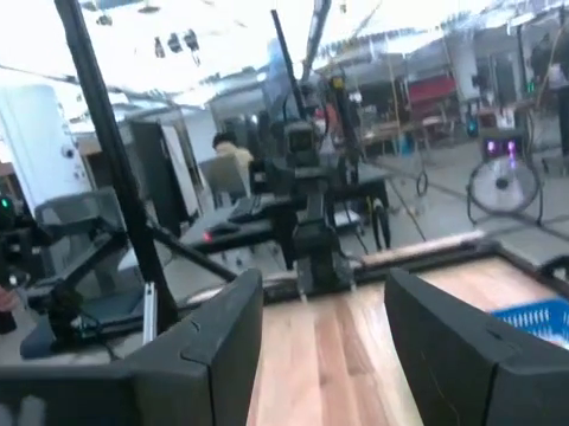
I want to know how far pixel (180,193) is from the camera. 4649 mm.
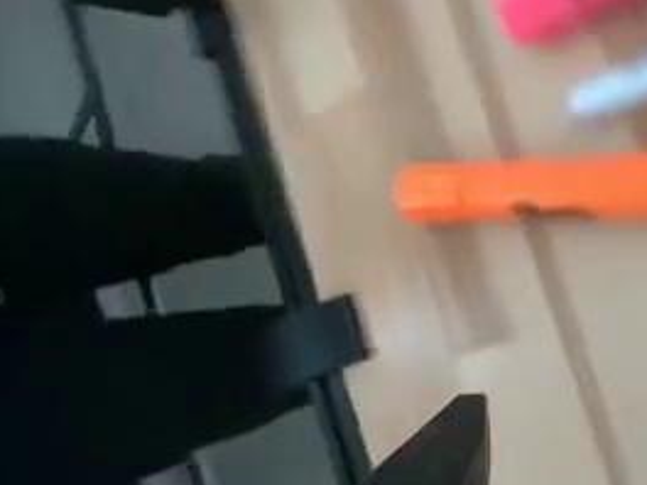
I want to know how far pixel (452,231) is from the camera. 251 mm.
